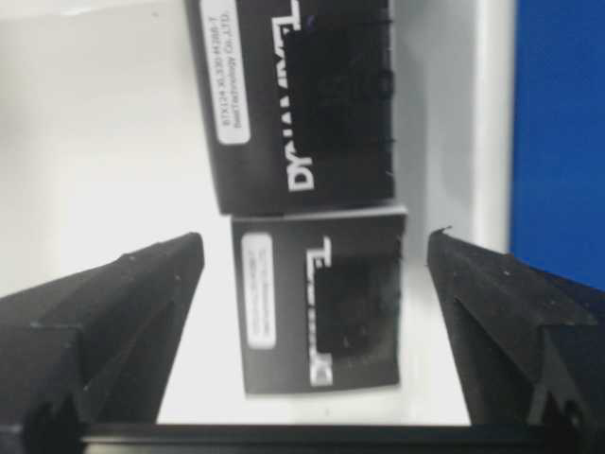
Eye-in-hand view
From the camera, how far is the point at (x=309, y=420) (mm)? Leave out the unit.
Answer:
249
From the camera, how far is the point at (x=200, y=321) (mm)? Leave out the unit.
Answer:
232
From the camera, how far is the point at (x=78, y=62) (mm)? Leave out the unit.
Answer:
198
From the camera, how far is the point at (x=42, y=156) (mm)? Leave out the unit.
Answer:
209
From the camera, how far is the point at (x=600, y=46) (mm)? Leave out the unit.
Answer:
200
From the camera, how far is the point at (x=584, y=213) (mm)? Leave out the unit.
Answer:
221
